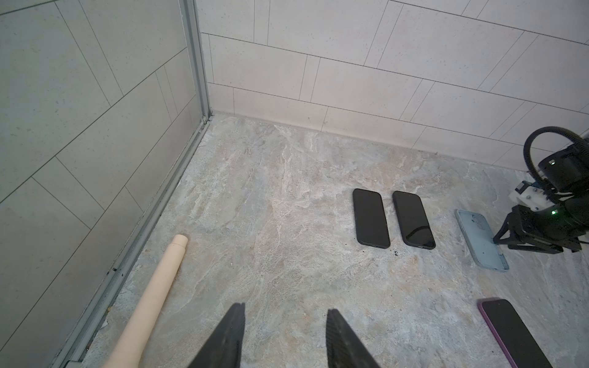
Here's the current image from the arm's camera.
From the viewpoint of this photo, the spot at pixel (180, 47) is 51.9 cm away.
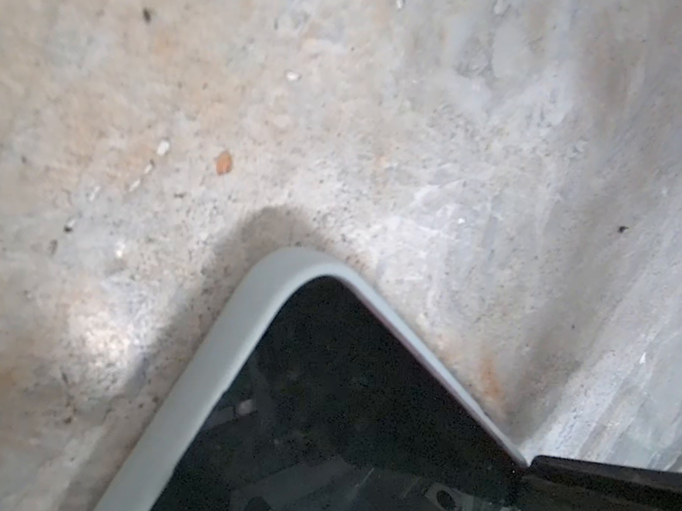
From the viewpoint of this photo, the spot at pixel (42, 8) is 6.0 cm away.
